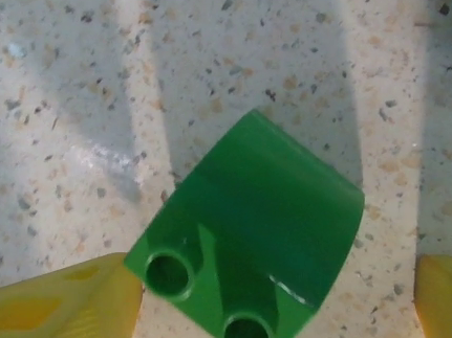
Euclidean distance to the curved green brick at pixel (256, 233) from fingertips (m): 0.029
